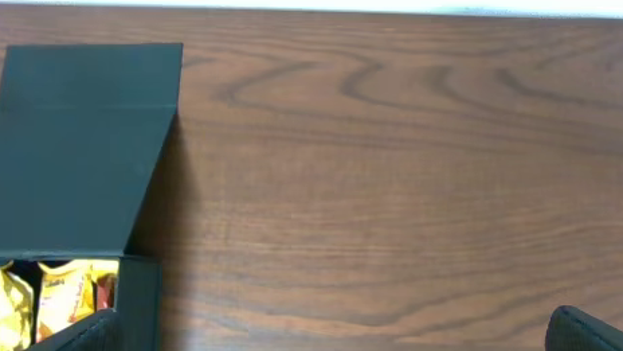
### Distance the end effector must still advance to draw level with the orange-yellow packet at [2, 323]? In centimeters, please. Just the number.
22.3

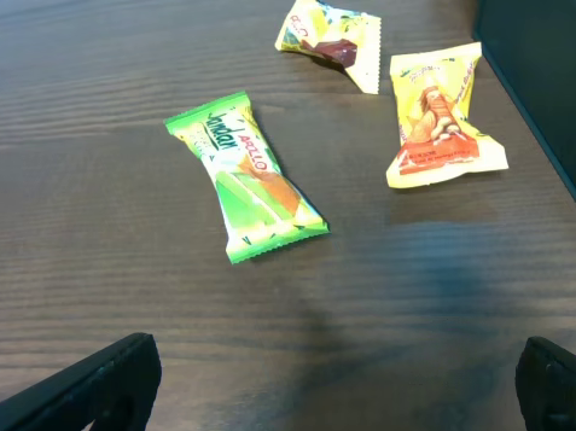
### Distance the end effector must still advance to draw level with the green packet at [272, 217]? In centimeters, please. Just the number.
12.0

